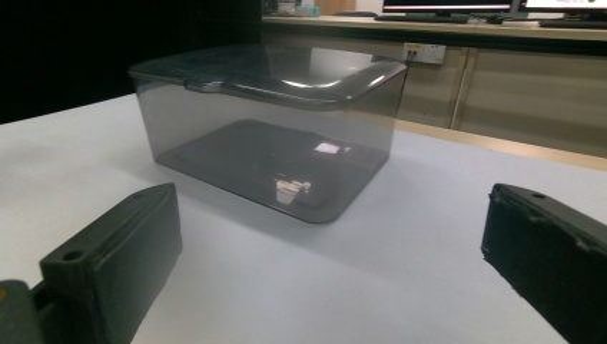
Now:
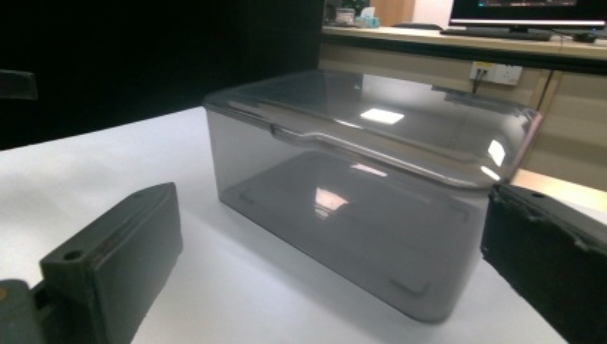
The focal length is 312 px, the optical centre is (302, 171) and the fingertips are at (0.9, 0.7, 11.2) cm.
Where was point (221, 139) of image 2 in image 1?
[148, 103]
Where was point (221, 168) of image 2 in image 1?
[152, 131]
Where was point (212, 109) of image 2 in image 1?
[136, 75]
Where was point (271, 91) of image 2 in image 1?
[190, 59]
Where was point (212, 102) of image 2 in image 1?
[136, 70]
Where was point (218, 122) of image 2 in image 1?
[143, 87]
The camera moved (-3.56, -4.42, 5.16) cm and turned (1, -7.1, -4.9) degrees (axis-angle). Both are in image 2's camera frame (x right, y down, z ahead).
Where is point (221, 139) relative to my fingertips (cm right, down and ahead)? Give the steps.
Same point in image 1: (148, 103)
Lens distortion: small
Corrected for the turn = (148, 103) rotated by (-1, 7.1, 4.9) degrees = (200, 101)
Shift in y = 101 − 139 = -38 px
Pixels from centre = 101 − 171 = -70 px
Depth = (focal length × move down − pixels from centre × move ahead) / shift = (312 × (-4.42) − (-70) × 5.16) / (-38) = (-1379.04 − (-361.2)) / (-38) = -1017.84 / (-38) = 26.8 cm
Right of the camera = (x − centre x) × depth / focal length = (221 − 302) × 26.8 / 312 = -7.0 cm
Down from the camera = (y − centre y) × depth / focal length = (139 − 171) × 26.8 / 312 = -2.7 cm
Offset = (right, down, depth) − fingertips = (-7.0, -2.7, 26.8) − (0.9, 0.7, 11.2) = (-7.9, -3.4, 15.6) cm
Between the fingers? no
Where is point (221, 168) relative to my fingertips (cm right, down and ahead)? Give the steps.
Same point in image 1: (152, 131)
Lens distortion: small
Corrected for the turn = (152, 131) rotated by (-1, 7.1, 4.9) degrees = (201, 128)
Shift in y = 128 − 168 = -40 px
Pixels from centre = 128 − 171 = -43 px
Depth = (focal length × move down − pixels from centre × move ahead) / shift = (312 × (-4.42) − (-43) × 5.16) / (-40) = (-1379.04 − (-221.88)) / (-40) = -1157.16 / (-40) = 28.9 cm
Right of the camera = (x − centre x) × depth / focal length = (221 − 302) × 28.9 / 312 = -7.5 cm
Down from the camera = (y − centre y) × depth / focal length = (168 − 171) × 28.9 / 312 = -0.3 cm
Offset = (right, down, depth) − fingertips = (-7.5, -0.3, 28.9) − (0.9, 0.7, 11.2) = (-8.4, -1.0, 17.7) cm
Between the fingers? no
